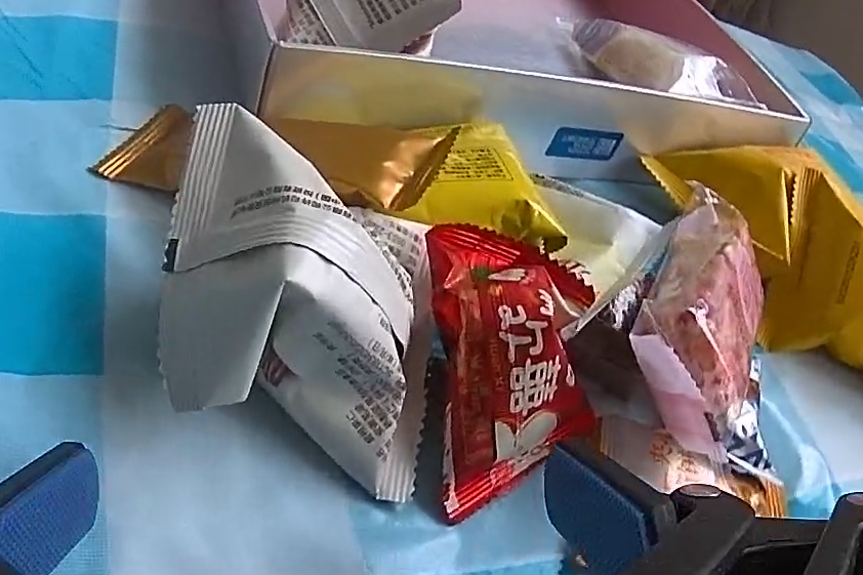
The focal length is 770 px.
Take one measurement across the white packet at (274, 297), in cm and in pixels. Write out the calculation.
True size ≈ 5.8 cm
Edge pixels: (163, 286), (415, 313)
Size in pixels = √((415 − 163)² + (313 − 286)²) = 253 px
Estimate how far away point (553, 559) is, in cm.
17.5
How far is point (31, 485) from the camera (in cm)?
10.9
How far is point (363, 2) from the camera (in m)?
0.243
